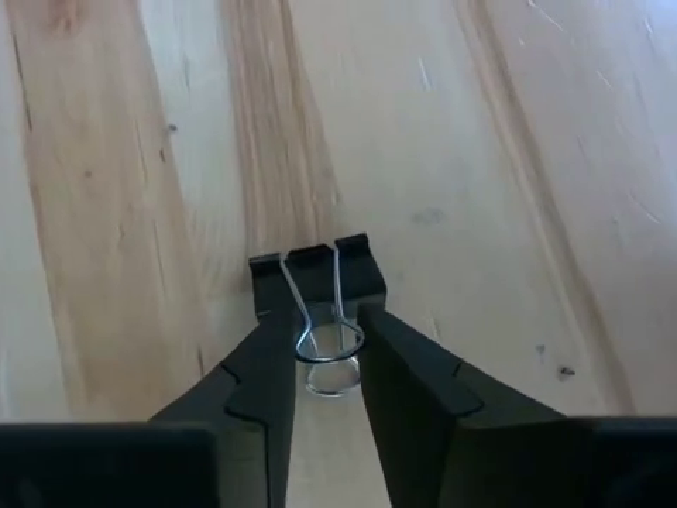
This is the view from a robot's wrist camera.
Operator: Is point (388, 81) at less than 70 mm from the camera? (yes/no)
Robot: no
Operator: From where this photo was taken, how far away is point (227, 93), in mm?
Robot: 135 mm
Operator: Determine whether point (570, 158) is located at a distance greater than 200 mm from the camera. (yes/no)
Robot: no
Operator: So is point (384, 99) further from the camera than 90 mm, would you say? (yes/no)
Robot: yes
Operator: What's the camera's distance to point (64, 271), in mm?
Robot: 125 mm
